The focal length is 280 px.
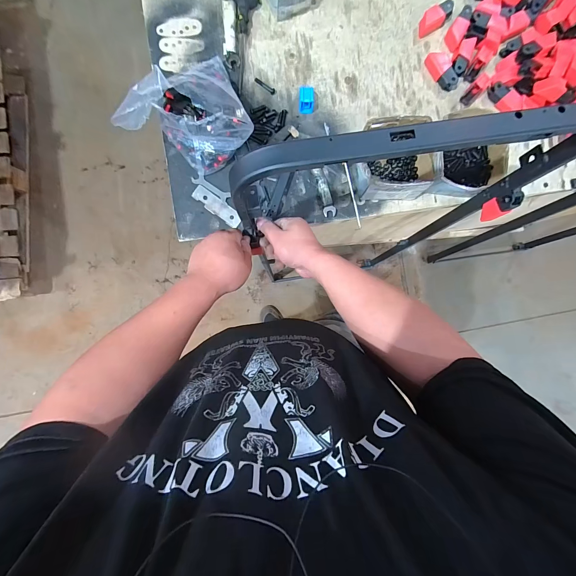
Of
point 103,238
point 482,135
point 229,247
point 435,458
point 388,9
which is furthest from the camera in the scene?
point 103,238

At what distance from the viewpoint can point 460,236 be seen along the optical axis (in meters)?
1.43

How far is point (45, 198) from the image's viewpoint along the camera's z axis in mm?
1389

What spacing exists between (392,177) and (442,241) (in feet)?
3.62

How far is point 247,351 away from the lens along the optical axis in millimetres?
334

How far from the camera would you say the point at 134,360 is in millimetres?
319

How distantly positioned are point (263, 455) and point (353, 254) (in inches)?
51.26

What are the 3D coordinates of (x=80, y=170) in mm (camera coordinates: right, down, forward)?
(-1020, -579, 1411)

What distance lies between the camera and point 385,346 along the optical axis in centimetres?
35.7

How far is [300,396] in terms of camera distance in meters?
0.27

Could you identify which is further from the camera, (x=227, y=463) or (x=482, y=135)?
(x=482, y=135)

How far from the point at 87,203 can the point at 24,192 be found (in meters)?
0.30

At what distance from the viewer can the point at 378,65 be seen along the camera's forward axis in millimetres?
652

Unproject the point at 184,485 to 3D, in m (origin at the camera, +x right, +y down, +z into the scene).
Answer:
(-0.069, 0.132, 0.191)

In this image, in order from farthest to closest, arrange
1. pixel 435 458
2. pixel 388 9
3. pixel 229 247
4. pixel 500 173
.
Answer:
pixel 388 9
pixel 500 173
pixel 229 247
pixel 435 458

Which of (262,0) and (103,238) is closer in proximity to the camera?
(262,0)

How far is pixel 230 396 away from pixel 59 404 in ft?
0.57

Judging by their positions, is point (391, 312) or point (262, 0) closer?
point (391, 312)

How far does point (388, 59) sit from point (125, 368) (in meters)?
0.83

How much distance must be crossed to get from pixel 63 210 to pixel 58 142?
35.0cm

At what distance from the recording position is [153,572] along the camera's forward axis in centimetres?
15.1

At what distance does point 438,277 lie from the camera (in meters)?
1.46

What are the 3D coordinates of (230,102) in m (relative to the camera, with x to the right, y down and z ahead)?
(-0.116, -0.376, 0.570)
